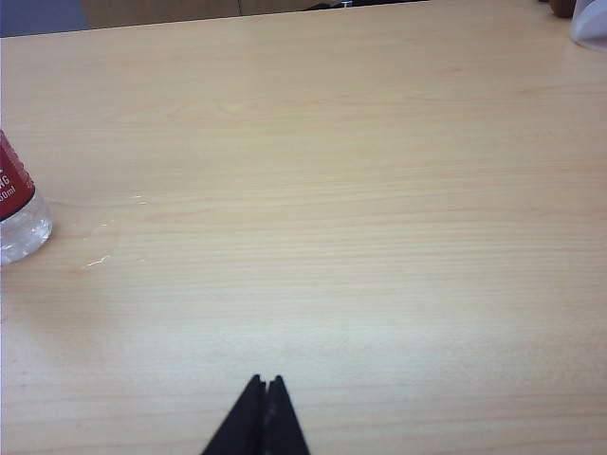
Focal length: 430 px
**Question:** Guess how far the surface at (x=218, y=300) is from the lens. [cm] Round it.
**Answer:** 27 centimetres

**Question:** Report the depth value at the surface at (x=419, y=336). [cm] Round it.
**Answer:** 24 centimetres

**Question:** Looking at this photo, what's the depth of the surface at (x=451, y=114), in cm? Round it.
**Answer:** 44 centimetres

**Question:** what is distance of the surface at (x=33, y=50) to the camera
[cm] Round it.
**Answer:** 75 centimetres

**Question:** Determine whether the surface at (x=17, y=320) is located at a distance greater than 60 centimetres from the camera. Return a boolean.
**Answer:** False

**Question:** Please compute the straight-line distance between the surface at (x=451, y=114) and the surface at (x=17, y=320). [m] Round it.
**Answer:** 0.41 metres

